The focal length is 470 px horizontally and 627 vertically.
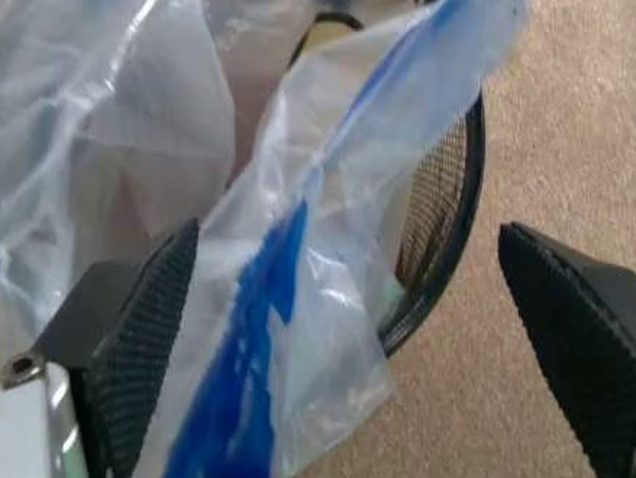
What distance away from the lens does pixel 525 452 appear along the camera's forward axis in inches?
16.64

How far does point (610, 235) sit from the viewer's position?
1.660 feet

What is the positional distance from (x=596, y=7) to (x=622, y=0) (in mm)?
37

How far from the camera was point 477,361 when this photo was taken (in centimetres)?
45.8

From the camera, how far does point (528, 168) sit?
1.781 ft

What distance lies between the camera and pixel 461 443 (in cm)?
42.8

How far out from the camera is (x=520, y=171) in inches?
21.33

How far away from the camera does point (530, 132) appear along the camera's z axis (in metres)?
0.563

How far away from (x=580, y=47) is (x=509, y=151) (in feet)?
0.557

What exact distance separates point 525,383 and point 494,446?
0.057 metres

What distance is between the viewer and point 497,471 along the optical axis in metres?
0.417

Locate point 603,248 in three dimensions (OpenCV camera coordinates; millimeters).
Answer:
(300, 8, 500)

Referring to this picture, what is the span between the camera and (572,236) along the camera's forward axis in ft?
1.658

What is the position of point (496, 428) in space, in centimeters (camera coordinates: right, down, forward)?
(16.2, 12.9, 43.2)

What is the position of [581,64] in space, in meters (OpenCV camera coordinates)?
(0.333, -0.165, 0.601)

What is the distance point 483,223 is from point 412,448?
0.660 feet

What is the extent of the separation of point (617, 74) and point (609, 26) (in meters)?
0.066
